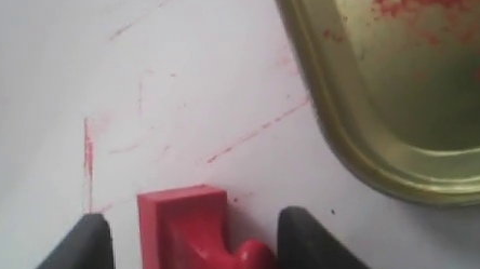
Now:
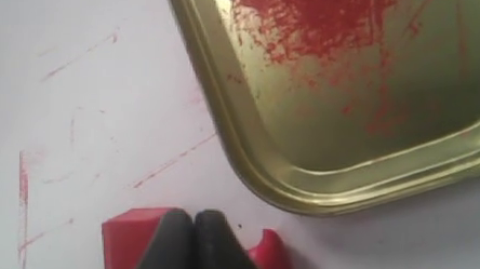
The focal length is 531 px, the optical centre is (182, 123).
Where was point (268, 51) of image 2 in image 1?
[379, 0]
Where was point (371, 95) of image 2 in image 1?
out of view
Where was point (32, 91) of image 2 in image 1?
[98, 51]
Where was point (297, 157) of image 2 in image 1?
[411, 132]
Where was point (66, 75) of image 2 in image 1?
[134, 33]
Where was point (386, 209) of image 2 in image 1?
out of view
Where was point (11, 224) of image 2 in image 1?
[75, 194]
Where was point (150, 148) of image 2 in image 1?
[227, 117]
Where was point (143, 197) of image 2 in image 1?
[217, 172]
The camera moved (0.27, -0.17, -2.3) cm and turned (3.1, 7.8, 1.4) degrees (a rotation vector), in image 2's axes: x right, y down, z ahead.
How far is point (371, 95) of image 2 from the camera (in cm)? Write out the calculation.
Match in image 1: out of view, so can't triangulate
Estimated depth ≈ 14.3 cm
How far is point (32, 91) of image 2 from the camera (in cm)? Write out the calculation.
Match in image 1: (98, 51)
Lens distortion: small
Without the rotation = (98, 51) rotated by (-3.1, -7.8, -1.4) degrees = (21, 81)
Disparity in x = 21 - 32 = -11 px
Pixels from centre = 21 - 182 = -161 px
Depth = (focal length × move right - pixels from centre × move ahead) / disparity = (531 × 0.27 - (-161) × (-2.3)) / (-11) = (143.37 - 370.3) / (-11) = -226.93 / (-11) = 20.6 cm
